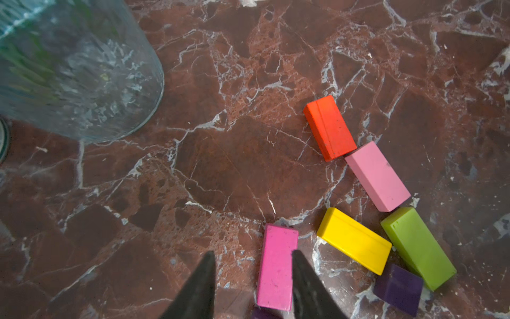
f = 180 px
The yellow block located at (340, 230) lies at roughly 16.3 cm from the camera.
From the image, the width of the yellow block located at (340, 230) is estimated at 2.9 cm.
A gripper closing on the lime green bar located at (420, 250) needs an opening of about 3.3 cm.
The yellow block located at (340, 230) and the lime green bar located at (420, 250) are 7.4 cm apart.
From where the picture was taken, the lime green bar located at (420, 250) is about 16.1 cm away.
